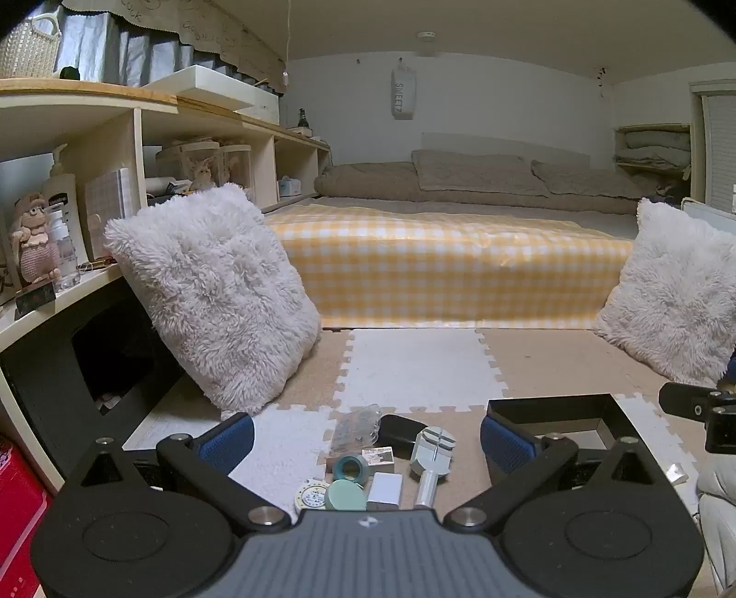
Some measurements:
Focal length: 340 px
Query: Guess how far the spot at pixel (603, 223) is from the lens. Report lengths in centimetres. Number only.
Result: 149
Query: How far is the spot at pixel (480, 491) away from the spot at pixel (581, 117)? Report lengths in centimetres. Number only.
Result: 249
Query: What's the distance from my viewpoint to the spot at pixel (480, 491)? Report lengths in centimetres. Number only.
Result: 38
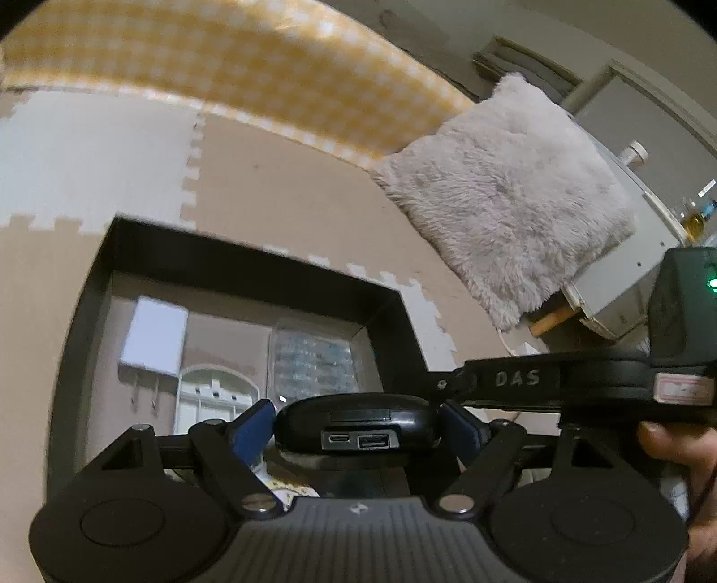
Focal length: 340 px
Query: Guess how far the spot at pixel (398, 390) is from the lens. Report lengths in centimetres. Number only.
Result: 23
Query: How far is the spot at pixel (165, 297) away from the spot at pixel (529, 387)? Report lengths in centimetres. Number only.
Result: 22
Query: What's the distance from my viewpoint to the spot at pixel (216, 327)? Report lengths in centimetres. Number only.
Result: 22
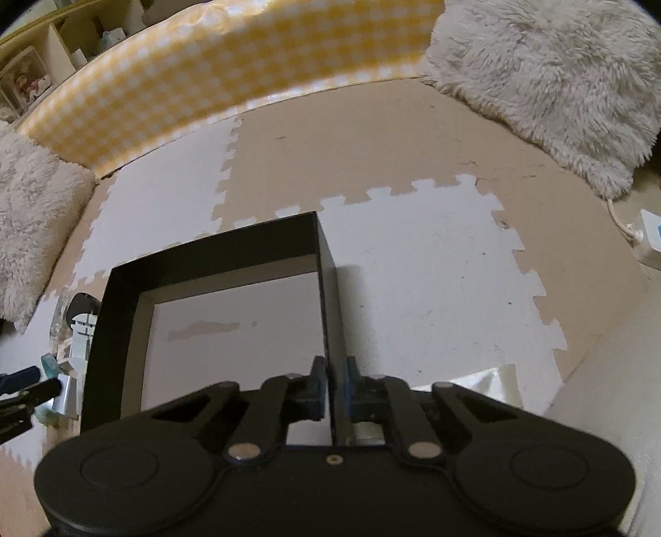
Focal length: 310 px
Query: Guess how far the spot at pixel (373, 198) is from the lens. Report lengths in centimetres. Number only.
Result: 30
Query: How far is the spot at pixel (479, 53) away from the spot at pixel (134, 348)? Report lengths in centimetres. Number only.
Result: 52
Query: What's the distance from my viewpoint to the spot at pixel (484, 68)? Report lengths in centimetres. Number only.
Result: 29
